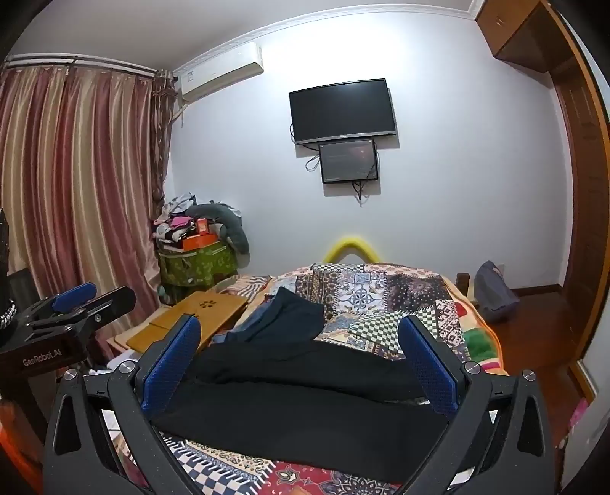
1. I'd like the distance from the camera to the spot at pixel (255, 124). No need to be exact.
1.69 m
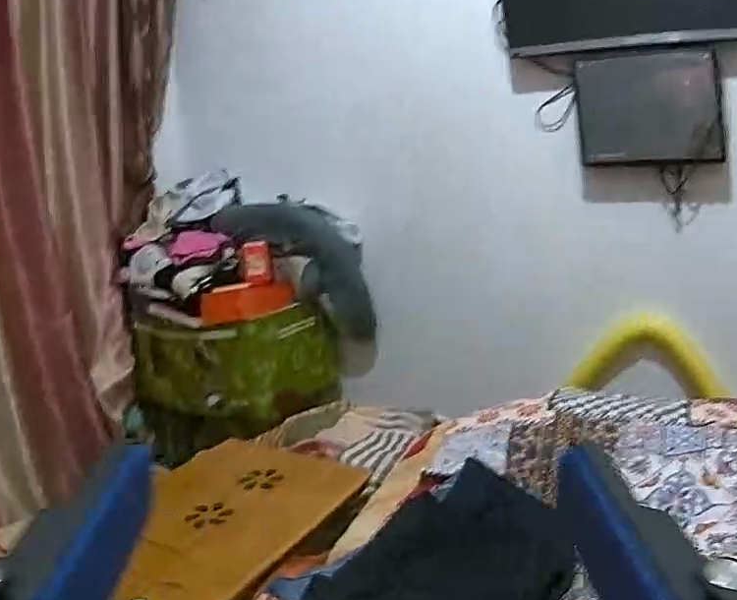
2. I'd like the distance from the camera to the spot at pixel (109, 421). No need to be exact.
1.76 m
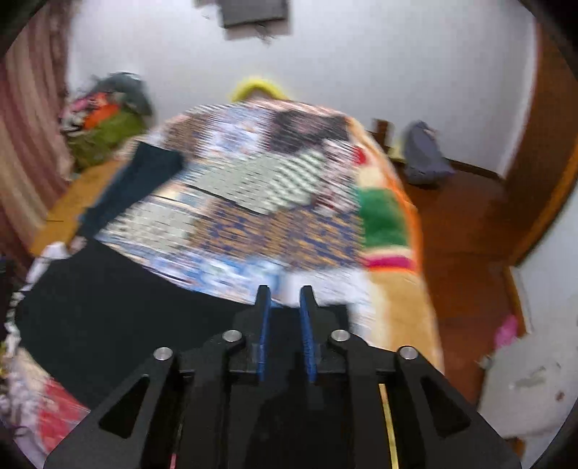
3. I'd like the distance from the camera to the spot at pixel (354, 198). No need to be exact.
0.39 m
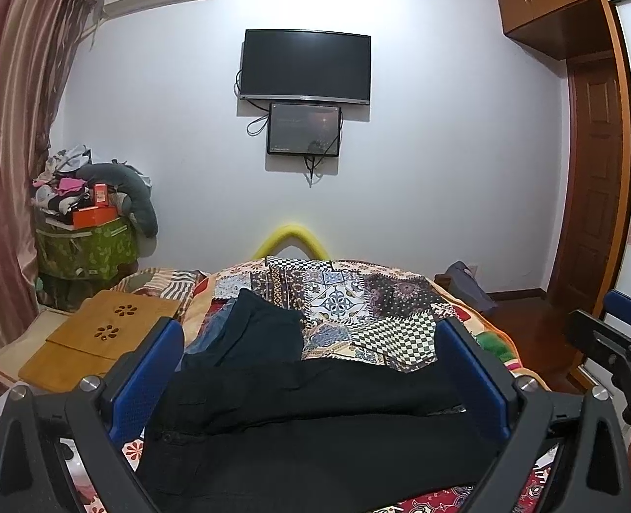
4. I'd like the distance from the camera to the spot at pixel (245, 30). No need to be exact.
1.32 m
